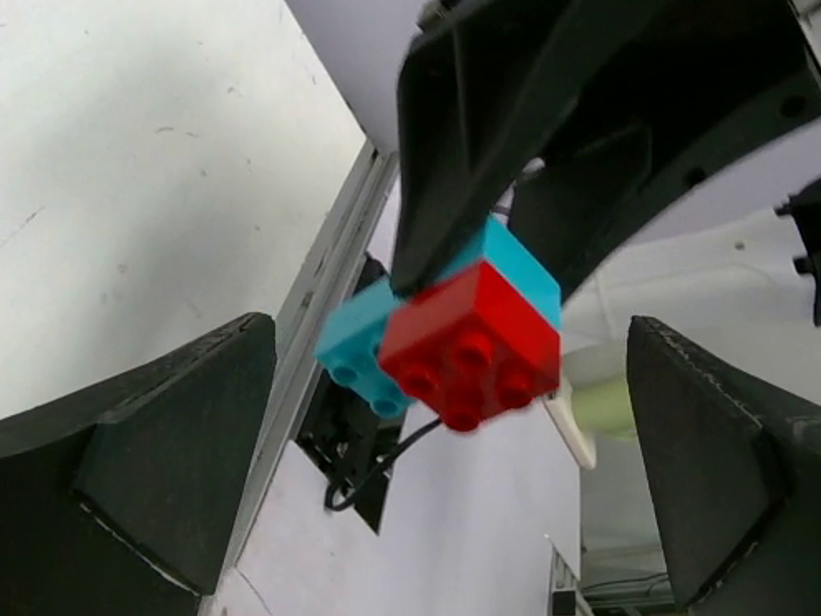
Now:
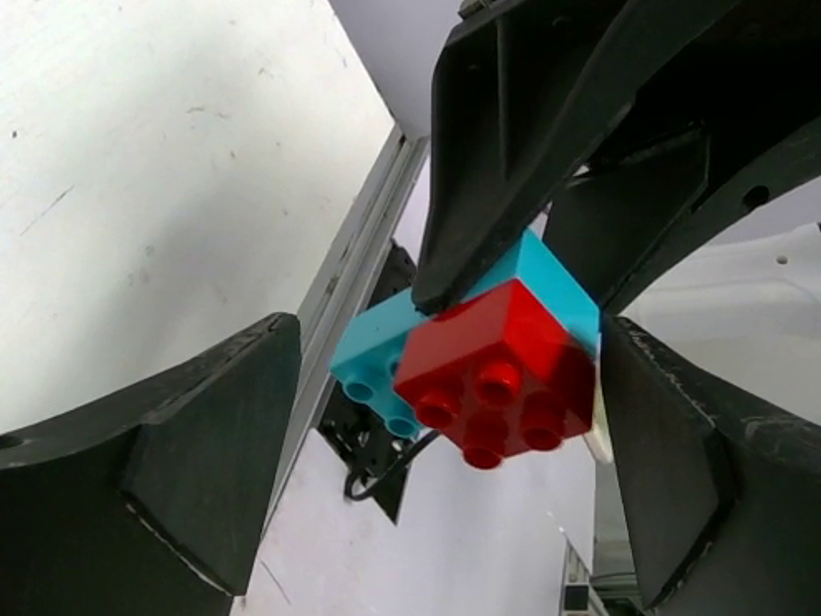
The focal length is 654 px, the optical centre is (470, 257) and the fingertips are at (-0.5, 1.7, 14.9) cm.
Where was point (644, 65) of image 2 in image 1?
[586, 64]
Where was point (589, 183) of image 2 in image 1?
[546, 175]
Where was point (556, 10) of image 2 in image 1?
[506, 18]
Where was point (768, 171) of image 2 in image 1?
[703, 154]
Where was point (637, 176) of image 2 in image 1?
[588, 165]
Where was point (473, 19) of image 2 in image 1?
[431, 29]
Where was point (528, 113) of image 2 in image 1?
[486, 112]
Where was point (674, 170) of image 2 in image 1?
[620, 158]
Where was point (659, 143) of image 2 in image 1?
[607, 135]
